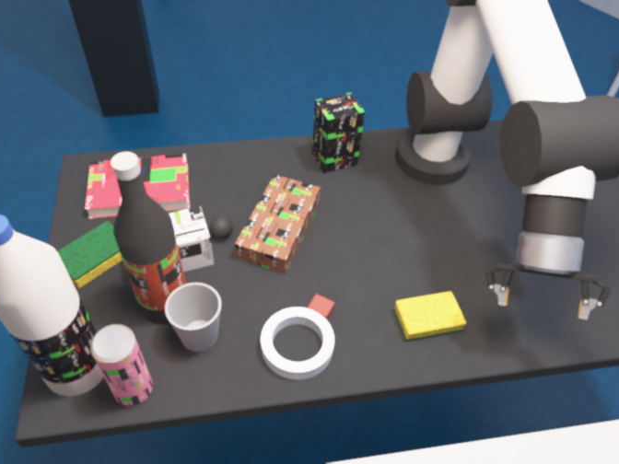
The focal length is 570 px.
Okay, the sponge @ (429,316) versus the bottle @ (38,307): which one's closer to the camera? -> bottle
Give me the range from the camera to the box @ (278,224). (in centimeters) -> 94.3
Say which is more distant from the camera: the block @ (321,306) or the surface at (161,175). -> surface at (161,175)
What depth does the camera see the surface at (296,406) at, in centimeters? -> 79.7
